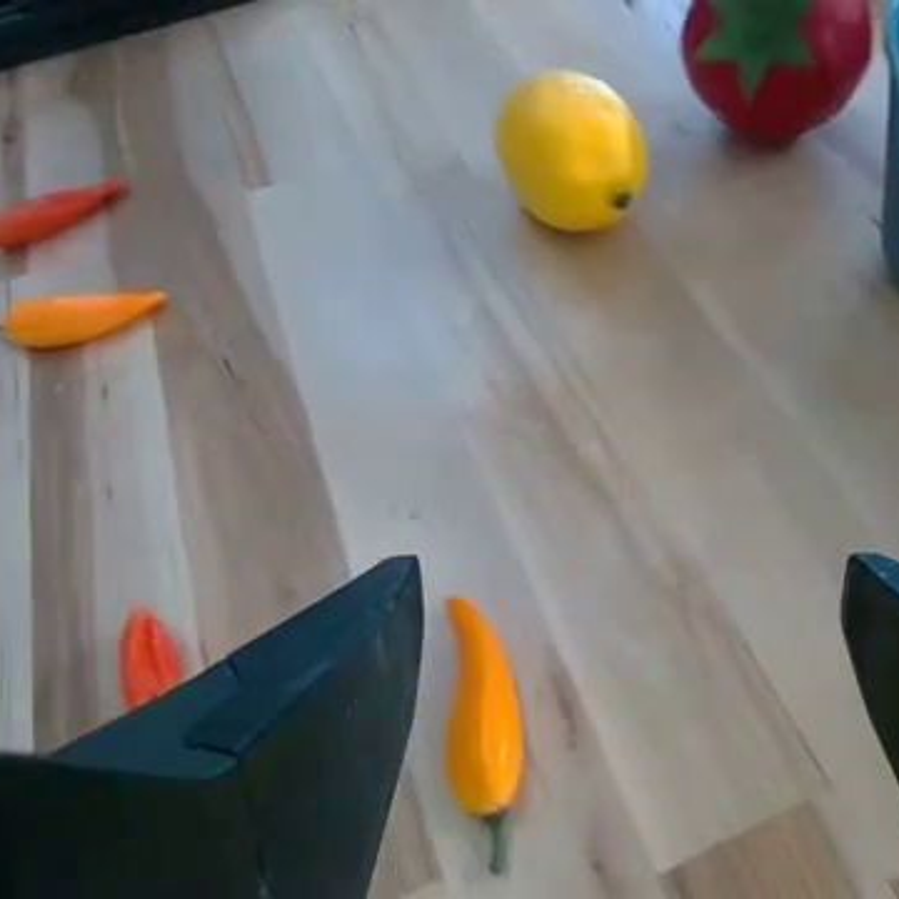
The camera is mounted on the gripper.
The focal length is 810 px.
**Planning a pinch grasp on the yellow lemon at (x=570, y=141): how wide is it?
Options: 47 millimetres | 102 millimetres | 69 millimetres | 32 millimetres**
47 millimetres

